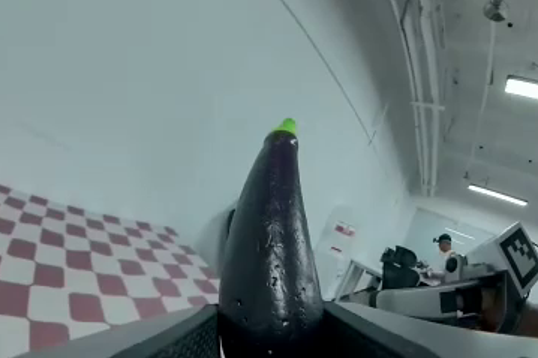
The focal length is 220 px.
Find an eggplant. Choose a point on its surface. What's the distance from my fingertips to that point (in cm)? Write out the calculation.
Where the fingertips would meet: at (286, 293), depth ≈ 11.0 cm
Eggplant: at (269, 295), depth ≈ 9.5 cm
Forward = object depth - fingertip depth = 9.5 - 11.0 = -1.5 cm
Right of the fingertips ≈ -0.9 cm
Down from the fingertips ≈ -0.6 cm
Total distance = sqrt(forward^2 + right^2 + down^2) = sqrt((-1.5)^2 + (-0.9)^2 + (-0.6)^2) = 1.8 cm
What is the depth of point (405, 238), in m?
4.681
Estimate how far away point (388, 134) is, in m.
2.691
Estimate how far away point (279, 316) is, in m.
0.091
